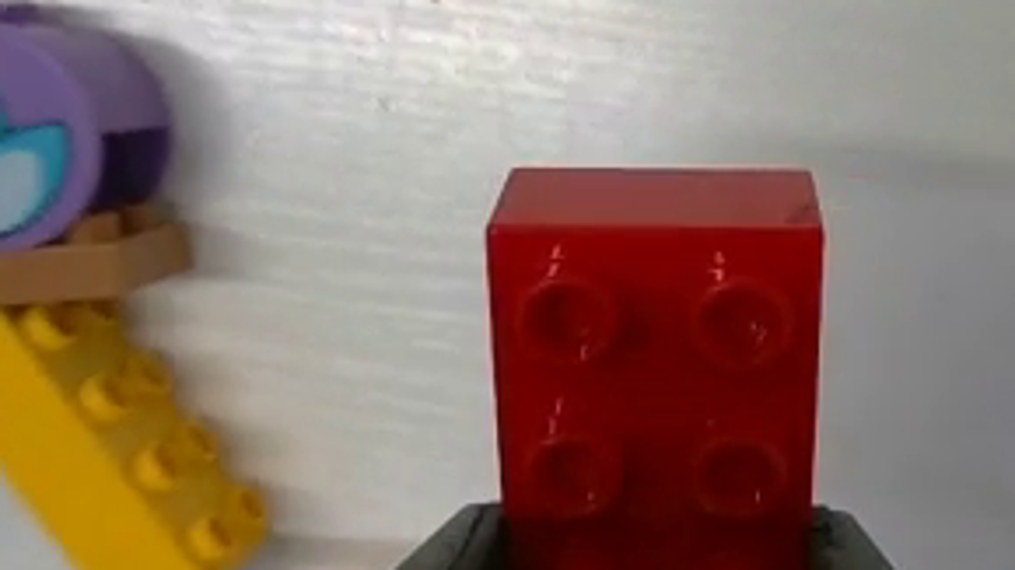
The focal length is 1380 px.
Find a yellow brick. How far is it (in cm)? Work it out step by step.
Pixel: (68, 403)
Endpoints: (29, 504), (174, 389)
Size in the image = sqrt((174 - 29)^2 + (504 - 389)^2) = 185 px
Real size: about 3.4 cm
Depth = focal length * real size / size in the image = 1380 * 3.4 / 185 = 25.4 cm
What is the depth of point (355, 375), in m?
0.27
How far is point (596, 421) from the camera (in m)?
0.14
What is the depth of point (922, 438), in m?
0.27
